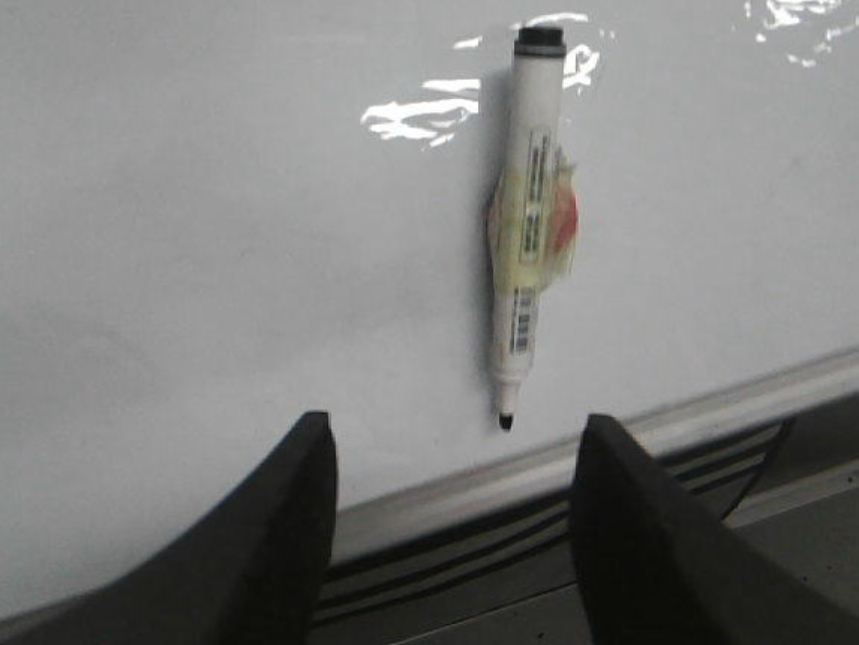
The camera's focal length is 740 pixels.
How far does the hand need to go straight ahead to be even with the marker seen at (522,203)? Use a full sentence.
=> The gripper's remaining advance to be level with the marker seen at (522,203) is 11.3 centimeters.
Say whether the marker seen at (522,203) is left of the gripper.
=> No
